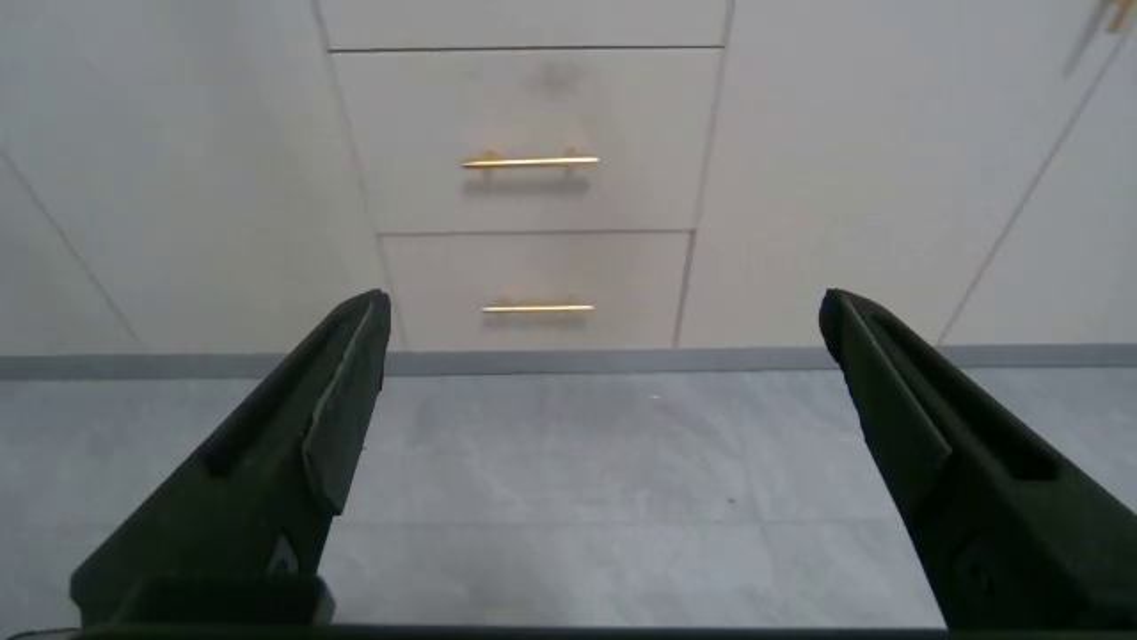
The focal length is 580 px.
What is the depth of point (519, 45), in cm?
59.9
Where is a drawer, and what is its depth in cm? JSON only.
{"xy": [613, 105], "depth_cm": 64.2}
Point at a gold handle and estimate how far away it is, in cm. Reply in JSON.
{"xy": [565, 160], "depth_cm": 66.8}
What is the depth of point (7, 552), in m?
0.792
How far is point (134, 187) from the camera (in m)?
0.709
